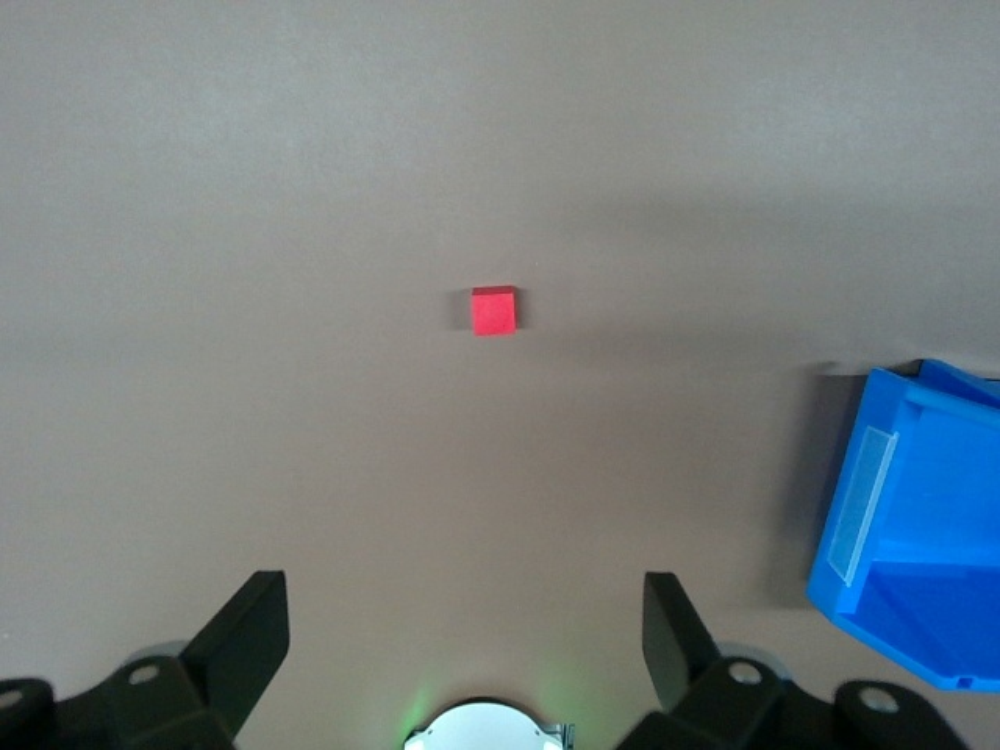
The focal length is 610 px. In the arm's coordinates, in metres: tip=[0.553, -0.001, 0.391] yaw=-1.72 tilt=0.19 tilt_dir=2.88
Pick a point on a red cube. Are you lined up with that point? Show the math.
Red cube: pixel (494, 319)
Going straight down, the gripper lands at: (502, 328)
Offset right in the image ~ -0.005 m
Offset up in the image ~ 0.015 m
Image right, in the arm's axes = (cos(yaw), sin(yaw)) = (cos(-1.72), sin(-1.72)) = (-0.149, -0.989)
Image up, in the arm's axes = (-sin(yaw), cos(yaw)) = (0.989, -0.149)
Move = offset right * image right + offset up * image up = -0.005 * (-0.149, -0.989) + 0.015 * (0.989, -0.149) = (0.016, 0.003) m
New position = tip + move = (0.553, -0.001) + (0.016, 0.003) = (0.569, 0.002) m
Distance to move = sqrt(0.016**2 + 0.003**2) = 0.016 m
Lined up (within 0.02 m)? 0.016 < 0.02, so yes
